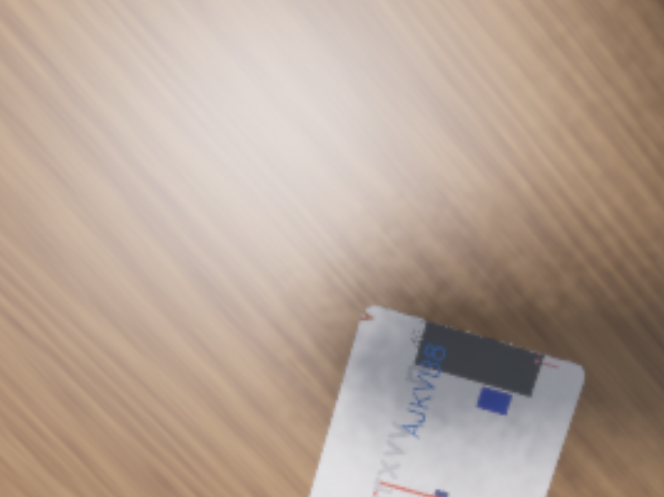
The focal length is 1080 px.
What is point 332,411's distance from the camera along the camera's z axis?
0.841 feet

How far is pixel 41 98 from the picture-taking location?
25.3 centimetres

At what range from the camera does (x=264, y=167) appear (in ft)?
0.82

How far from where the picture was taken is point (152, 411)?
0.858ft

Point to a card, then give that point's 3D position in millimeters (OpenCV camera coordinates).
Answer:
(426, 493), at (22, 58, 256)

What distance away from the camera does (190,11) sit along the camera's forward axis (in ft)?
0.81

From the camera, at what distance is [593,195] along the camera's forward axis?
24.1 centimetres

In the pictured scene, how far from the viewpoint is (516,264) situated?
0.24m
